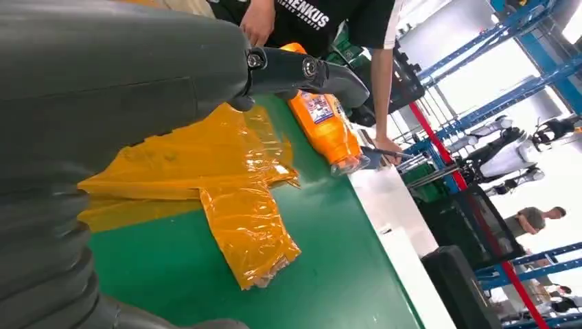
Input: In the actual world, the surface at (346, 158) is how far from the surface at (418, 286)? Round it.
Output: 32 centimeters.
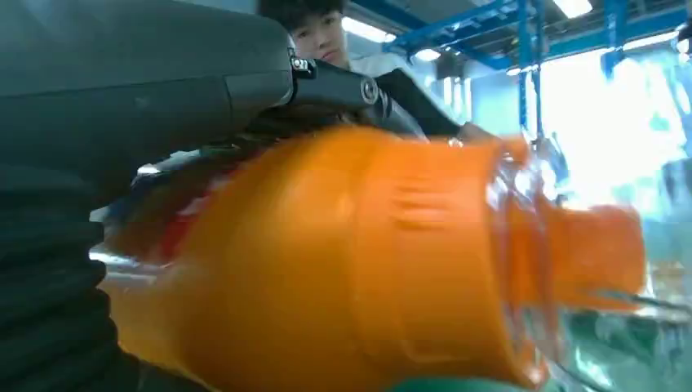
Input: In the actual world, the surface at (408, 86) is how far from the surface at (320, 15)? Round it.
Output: 27 centimeters.
